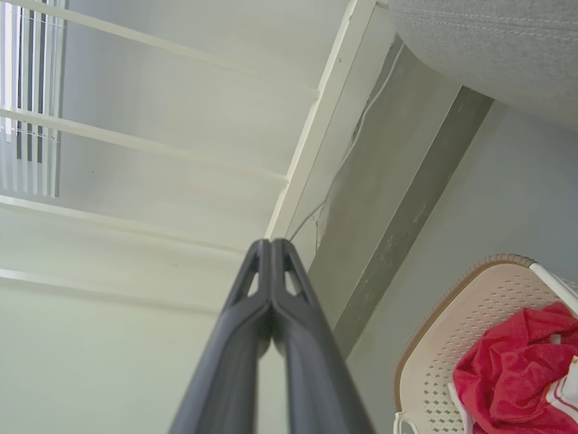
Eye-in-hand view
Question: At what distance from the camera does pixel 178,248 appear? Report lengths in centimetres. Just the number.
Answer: 99.9

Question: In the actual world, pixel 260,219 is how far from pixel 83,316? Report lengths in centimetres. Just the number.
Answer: 55.7

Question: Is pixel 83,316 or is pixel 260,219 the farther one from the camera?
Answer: pixel 260,219

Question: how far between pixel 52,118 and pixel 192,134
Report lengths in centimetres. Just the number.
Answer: 38.4

